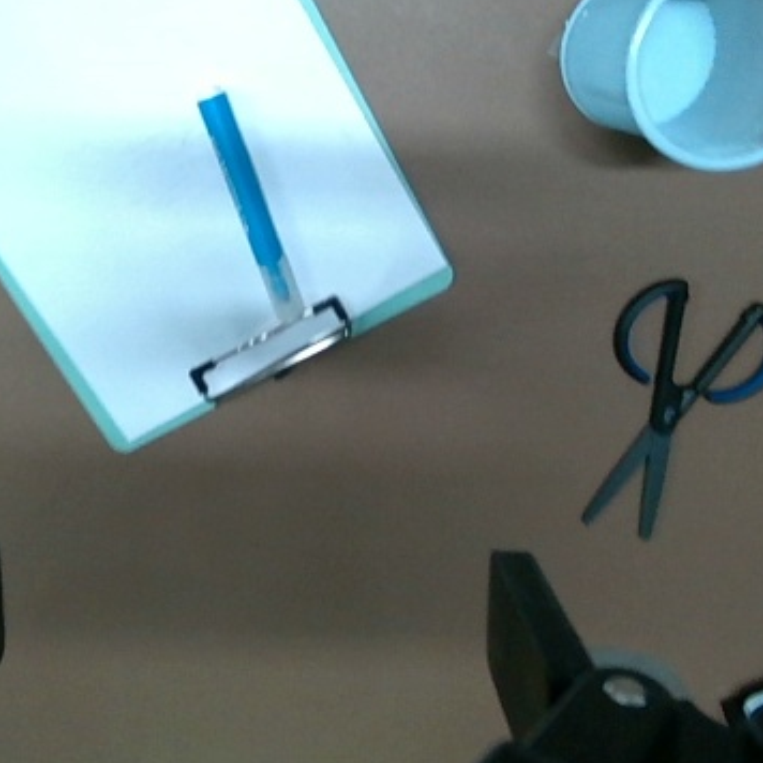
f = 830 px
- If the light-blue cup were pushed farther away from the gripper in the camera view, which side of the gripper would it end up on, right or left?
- Right
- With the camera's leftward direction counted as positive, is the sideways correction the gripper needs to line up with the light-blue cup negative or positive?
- Negative
